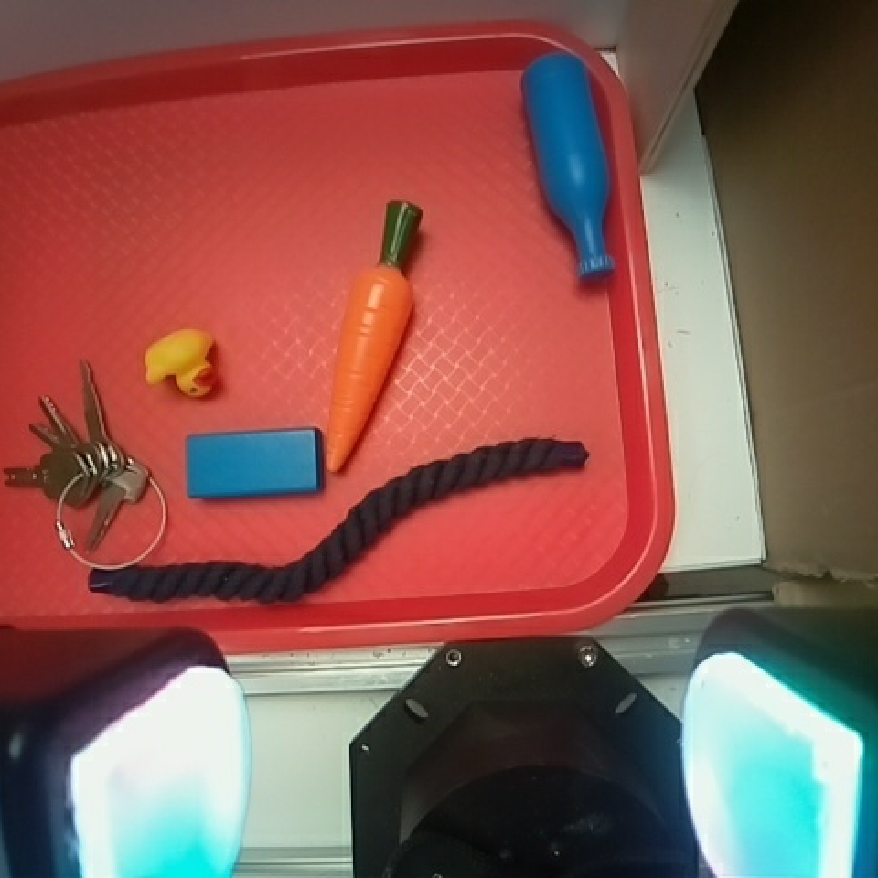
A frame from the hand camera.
1. Do you know how wide the blue block located at (255, 460) is?
29 mm.
2. Would you mind estimating how wide the blue bottle located at (571, 154) is?
32 mm.
3. How long is the blue block located at (255, 460) physically?
63 mm.
4. Tell me how wide the yellow duck located at (180, 363) is.
30 mm.
5. Depth to the orange toy carrot located at (368, 339), please.
272 mm.
